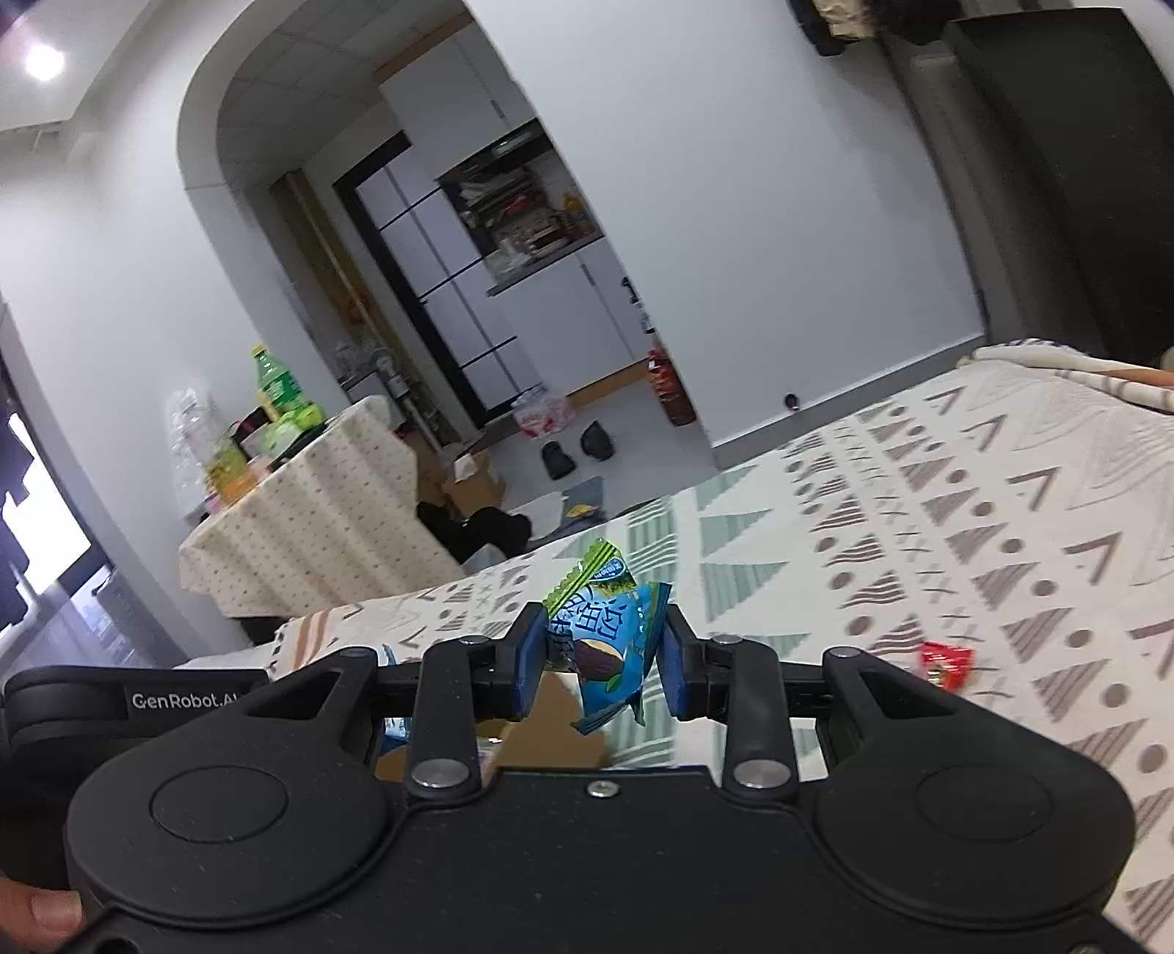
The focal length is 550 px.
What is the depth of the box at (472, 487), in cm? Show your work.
Real span ~ 21.2 cm
Edge pixels: (451, 499), (496, 474)
Span in pixels = sqrt((496 - 451)**2 + (499 - 474)**2) = 51 px
Depth = focal length * real span / span in pixels = 550 * 21.2 / 51 = 228.6 cm
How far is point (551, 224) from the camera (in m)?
2.71
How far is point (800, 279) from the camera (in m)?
1.32
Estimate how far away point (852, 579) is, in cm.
36.4
